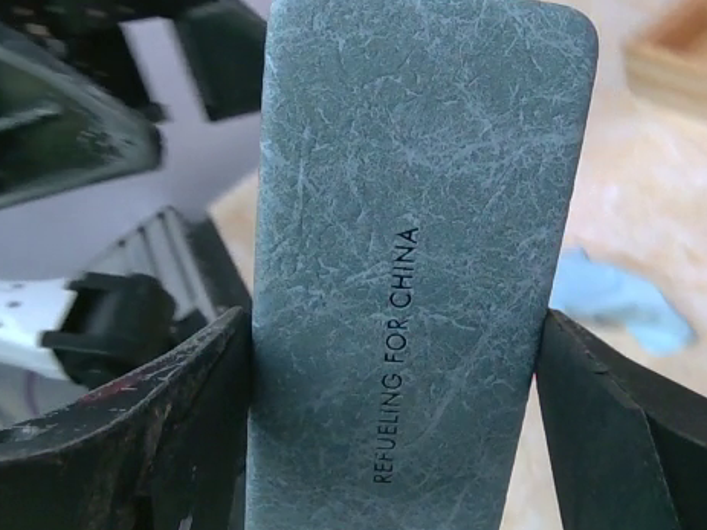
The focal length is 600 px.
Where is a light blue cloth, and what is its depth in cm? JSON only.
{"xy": [596, 292], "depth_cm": 43.3}
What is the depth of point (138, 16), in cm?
25.5
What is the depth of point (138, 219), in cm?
75.2
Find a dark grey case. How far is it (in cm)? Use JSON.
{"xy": [426, 109], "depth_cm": 11.6}
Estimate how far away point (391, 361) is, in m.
0.13
